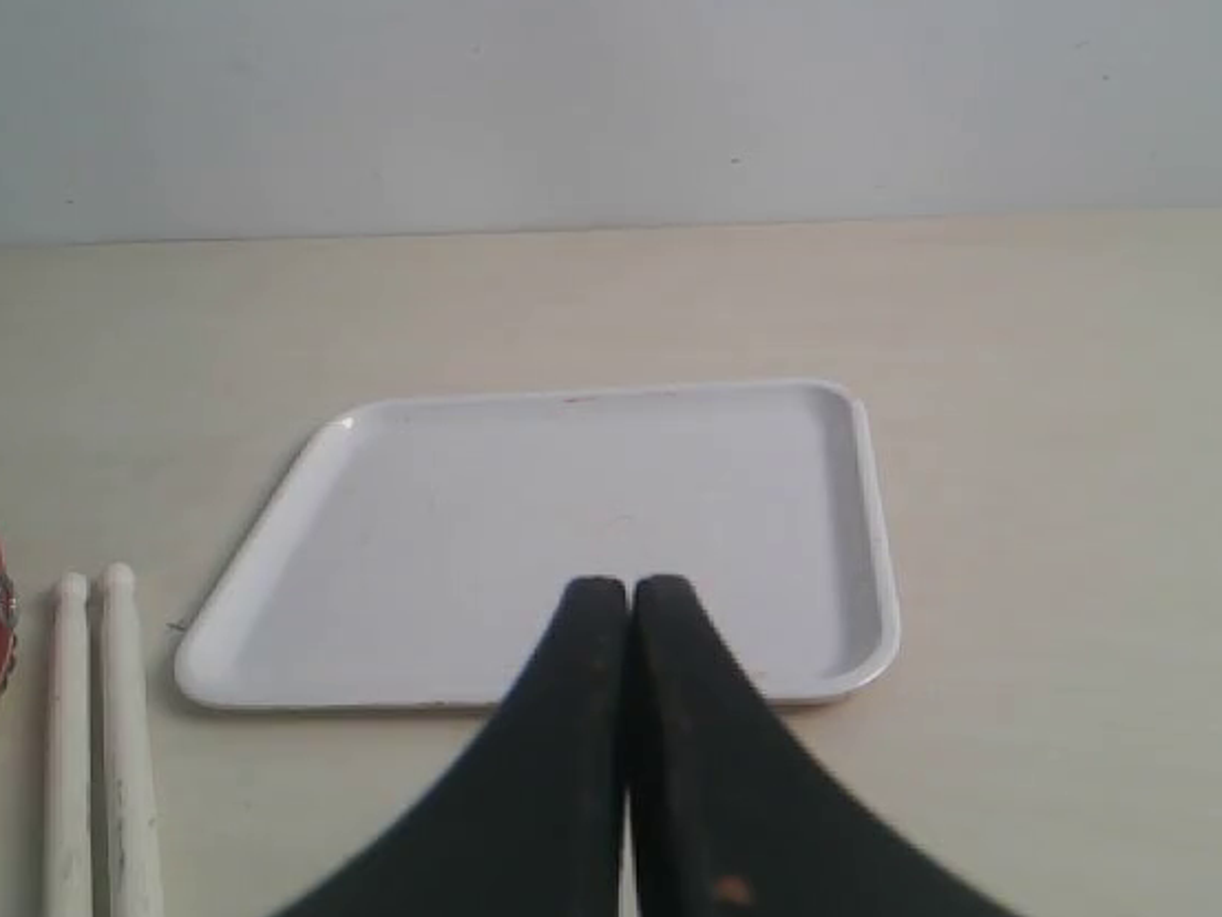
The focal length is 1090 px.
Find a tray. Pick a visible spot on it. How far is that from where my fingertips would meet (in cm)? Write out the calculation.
Where the fingertips would meet: at (635, 660), depth ~ 12.0 cm
Tray: at (317, 465), depth ~ 50.9 cm
Forward = object depth - fingertip depth = 50.9 - 12.0 = 38.9 cm
Right of the fingertips ~ -14.3 cm
Down from the fingertips ~ 1.8 cm
Straight-line distance = sqrt(forward**2 + right**2 + down**2) = sqrt(38.9**2 + (-14.3)**2 + 1.8**2) = 41.5 cm
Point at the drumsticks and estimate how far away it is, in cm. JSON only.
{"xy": [129, 756], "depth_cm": 37.8}
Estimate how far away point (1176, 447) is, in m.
0.451
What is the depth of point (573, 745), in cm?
8.2
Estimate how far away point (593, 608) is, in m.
0.106
